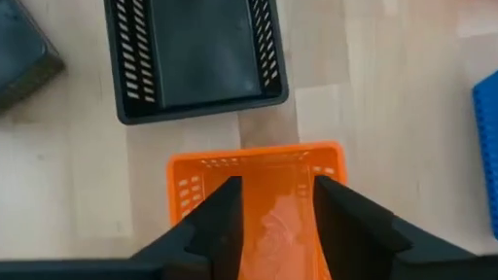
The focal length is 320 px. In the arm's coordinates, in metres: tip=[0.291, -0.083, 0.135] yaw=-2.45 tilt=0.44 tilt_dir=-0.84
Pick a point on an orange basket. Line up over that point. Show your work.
Orange basket: pixel (257, 172)
Where the gripper would land: (268, 179)
Gap right in the image ≈ -0.009 m
Gap up in the image ≈ 0.005 m
Image right, in the arm's axes = (cos(yaw), sin(yaw)) = (cos(-2.45), sin(-2.45)) = (-0.770, -0.638)
Image up, in the arm's axes = (-sin(yaw), cos(yaw)) = (0.638, -0.770)
Move = gap right · image right + gap up · image up = -0.009 · (-0.770, -0.638) + 0.005 · (0.638, -0.770) = (0.010, 0.002) m
Target = tip + move = (0.291, -0.083) + (0.010, 0.002) = (0.301, -0.081) m
Distance to move = √(0.010² + 0.002²) = 0.010 m
Already lined up (within 0.02 m)? 0.010 < 0.02, so yes
